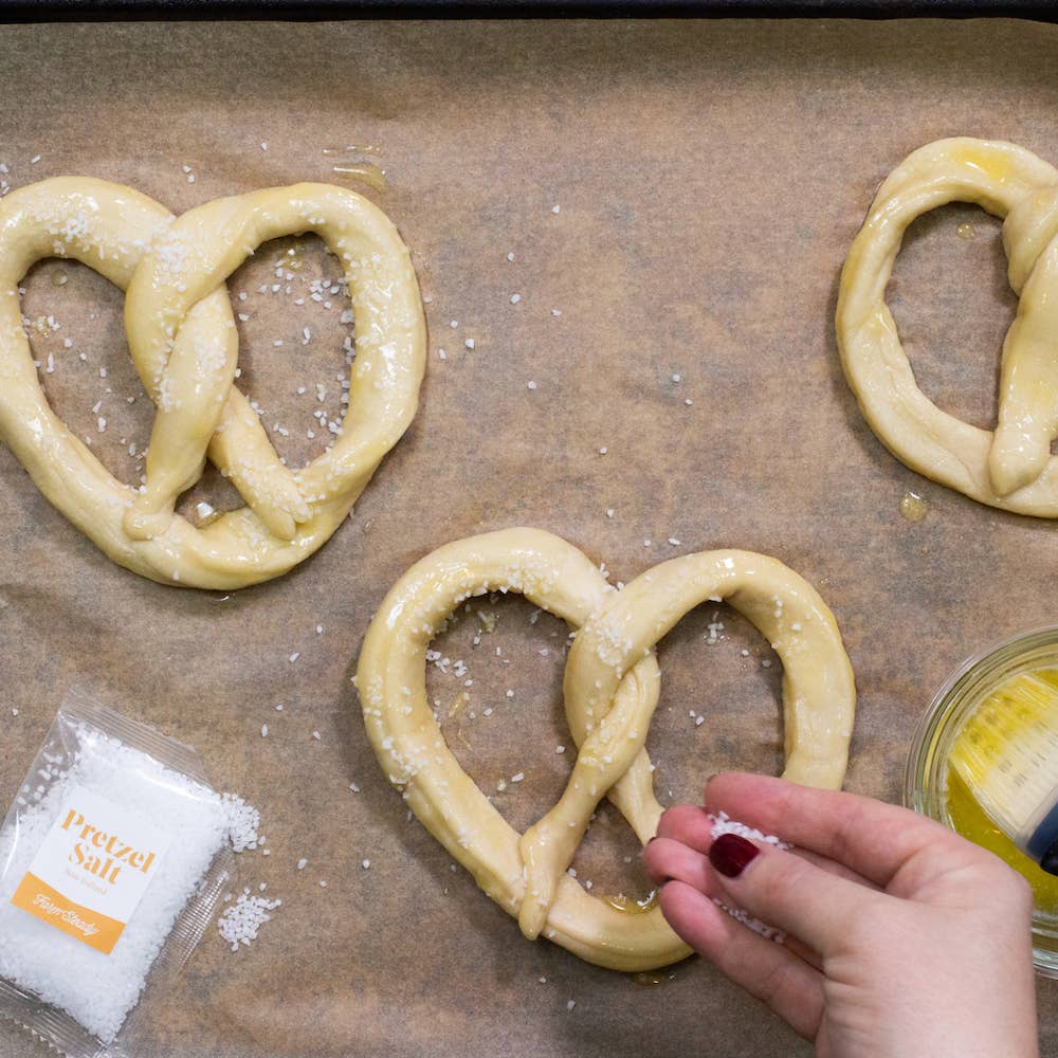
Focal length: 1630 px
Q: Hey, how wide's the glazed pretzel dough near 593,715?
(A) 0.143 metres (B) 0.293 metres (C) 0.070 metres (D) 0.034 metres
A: (A)
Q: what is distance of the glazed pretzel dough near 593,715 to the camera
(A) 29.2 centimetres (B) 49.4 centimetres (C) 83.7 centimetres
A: (B)
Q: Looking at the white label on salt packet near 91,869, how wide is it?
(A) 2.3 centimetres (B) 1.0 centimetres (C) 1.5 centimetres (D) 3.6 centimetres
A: (D)
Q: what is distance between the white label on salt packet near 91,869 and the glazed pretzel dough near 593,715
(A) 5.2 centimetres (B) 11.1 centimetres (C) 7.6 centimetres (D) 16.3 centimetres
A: (D)
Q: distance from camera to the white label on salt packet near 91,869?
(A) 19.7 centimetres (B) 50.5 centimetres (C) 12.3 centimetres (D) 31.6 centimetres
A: (B)
